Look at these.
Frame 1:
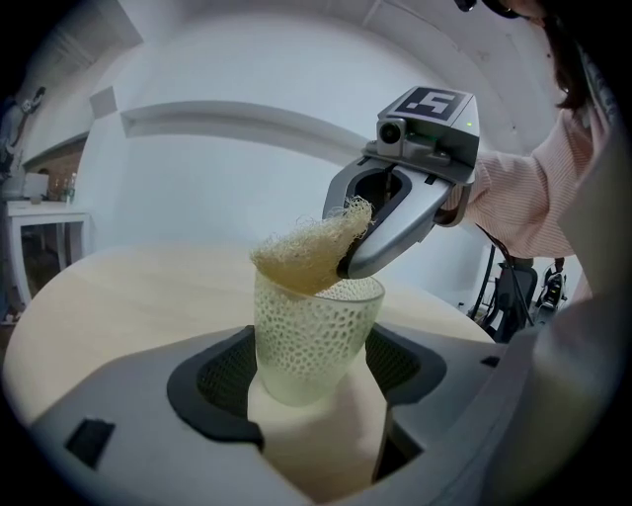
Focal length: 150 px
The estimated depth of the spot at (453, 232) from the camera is 48.1 in.
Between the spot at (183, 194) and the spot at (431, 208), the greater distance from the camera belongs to the spot at (183, 194).
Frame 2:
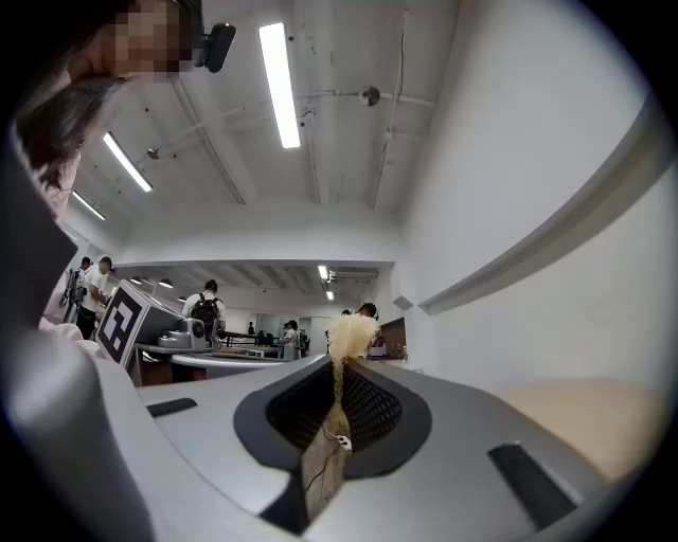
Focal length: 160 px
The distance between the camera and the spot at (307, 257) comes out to 88.8 in.
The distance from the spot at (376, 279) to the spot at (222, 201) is 169.0 in.
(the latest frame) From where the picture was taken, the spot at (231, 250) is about 91.6 in away.
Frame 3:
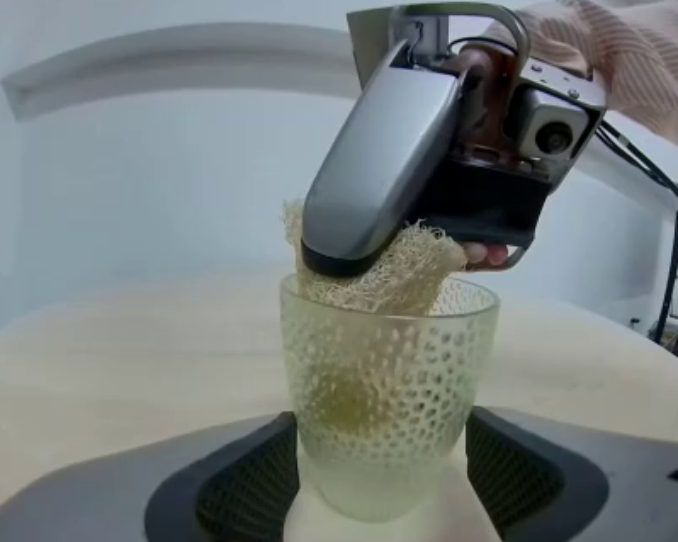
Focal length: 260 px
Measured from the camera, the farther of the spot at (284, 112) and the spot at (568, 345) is the spot at (284, 112).
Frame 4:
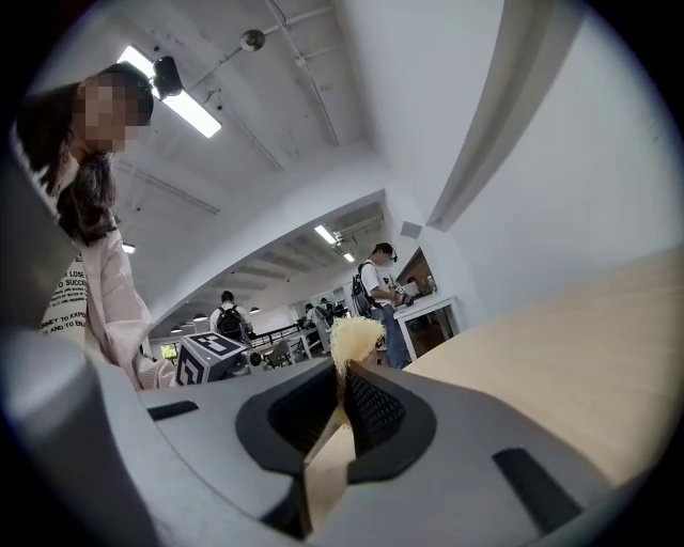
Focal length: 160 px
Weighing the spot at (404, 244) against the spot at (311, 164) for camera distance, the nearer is the spot at (311, 164).
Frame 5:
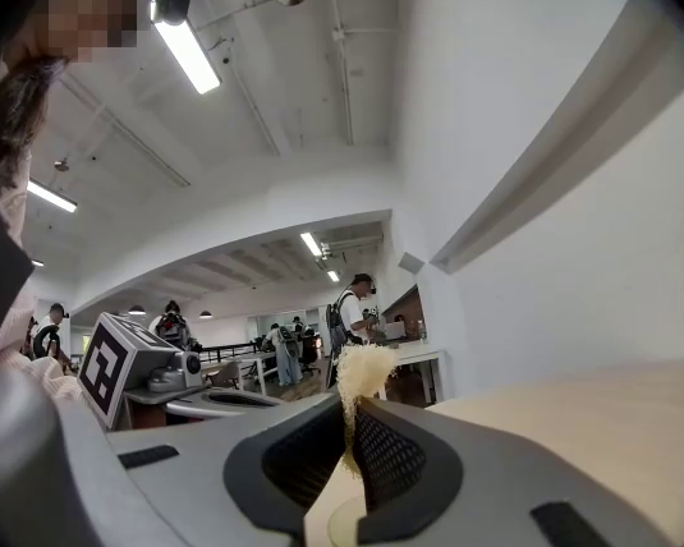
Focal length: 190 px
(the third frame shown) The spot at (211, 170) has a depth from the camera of 32.0 in.
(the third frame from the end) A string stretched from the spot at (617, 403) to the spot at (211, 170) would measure 42.6 in.
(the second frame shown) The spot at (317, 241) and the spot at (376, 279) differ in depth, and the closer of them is the spot at (317, 241).
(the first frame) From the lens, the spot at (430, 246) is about 45.5 in away.
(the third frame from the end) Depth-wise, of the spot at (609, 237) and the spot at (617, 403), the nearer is the spot at (617, 403).
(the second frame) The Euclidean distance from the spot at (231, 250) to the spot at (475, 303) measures 126.2 in.
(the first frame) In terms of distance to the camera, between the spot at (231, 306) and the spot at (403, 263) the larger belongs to the spot at (403, 263).
